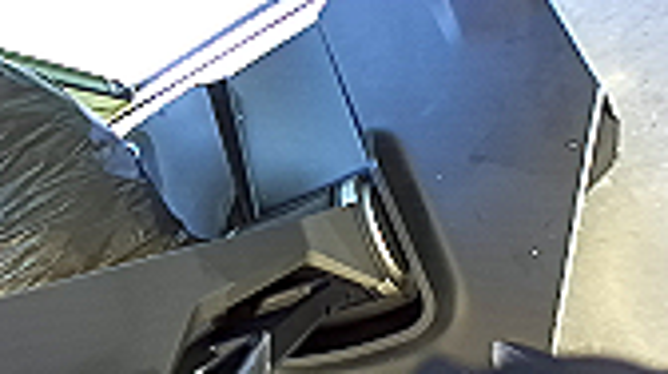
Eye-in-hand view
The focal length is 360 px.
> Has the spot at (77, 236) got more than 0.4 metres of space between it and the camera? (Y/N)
N
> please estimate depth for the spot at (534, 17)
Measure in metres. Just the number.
0.363
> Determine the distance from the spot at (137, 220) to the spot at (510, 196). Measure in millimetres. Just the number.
347
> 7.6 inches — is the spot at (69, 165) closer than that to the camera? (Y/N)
N
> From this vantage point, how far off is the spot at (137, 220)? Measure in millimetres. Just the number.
306
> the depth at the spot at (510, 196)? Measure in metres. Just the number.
0.355
